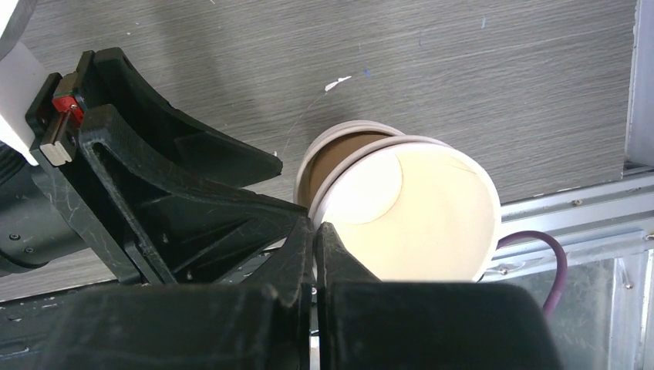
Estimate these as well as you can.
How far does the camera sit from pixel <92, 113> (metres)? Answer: 0.116 metres
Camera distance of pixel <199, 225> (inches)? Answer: 6.4 inches
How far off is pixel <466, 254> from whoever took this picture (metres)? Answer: 0.159 metres
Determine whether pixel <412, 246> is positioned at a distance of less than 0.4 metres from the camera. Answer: yes
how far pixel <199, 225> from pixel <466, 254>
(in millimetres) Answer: 130 millimetres
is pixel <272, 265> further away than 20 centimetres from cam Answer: no
